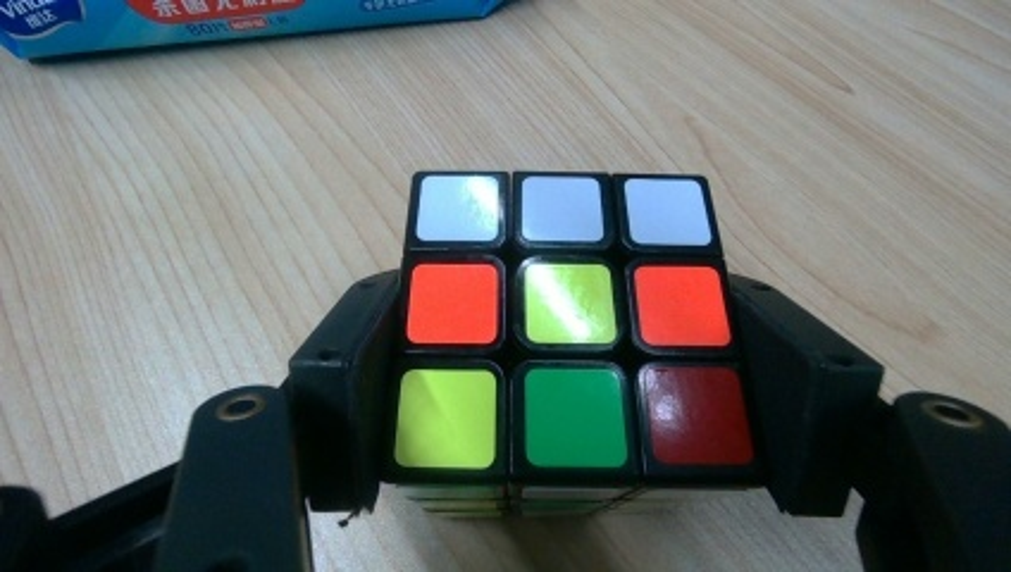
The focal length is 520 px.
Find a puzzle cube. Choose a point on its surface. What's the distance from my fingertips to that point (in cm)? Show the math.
Where the fingertips would meet: at (545, 315), depth: about 11.2 cm
Puzzle cube: at (571, 342), depth: about 7.3 cm
Forward = object depth - fingertip depth = 7.3 - 11.2 = -3.9 cm
Right of the fingertips: about 0.1 cm
Down from the fingertips: about 0.1 cm
Total distance = sqrt(forward^2 + right^2 + down^2) = sqrt((-3.9)^2 + 0.1^2 + 0.1^2) = 3.9 cm
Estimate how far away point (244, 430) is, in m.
0.061
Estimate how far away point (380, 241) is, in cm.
15.7
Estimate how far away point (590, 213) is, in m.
0.080
